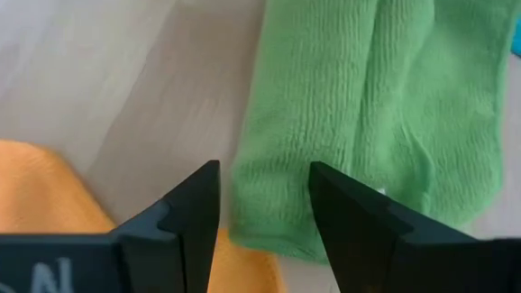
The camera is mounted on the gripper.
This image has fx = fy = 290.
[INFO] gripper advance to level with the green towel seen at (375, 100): 3.0cm.
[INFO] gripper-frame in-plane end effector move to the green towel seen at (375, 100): Right: 5.3cm and up: 2.3cm.
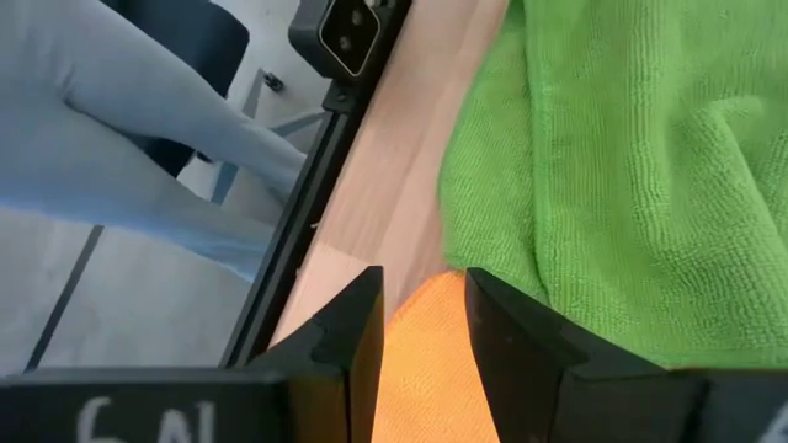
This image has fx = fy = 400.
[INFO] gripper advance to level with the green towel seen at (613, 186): 8.0cm.
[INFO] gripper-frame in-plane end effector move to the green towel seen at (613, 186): Right: 9.0cm and up: 0.7cm.
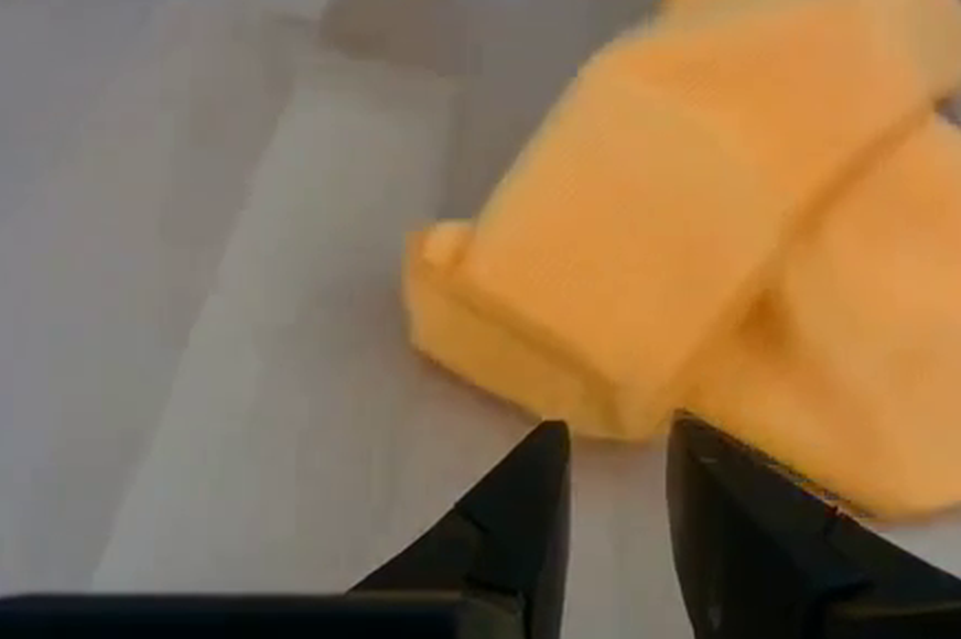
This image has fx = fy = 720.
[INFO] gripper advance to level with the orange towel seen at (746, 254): 8.2cm.
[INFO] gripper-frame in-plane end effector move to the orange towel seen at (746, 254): Right: 4.0cm and up: 1.4cm.
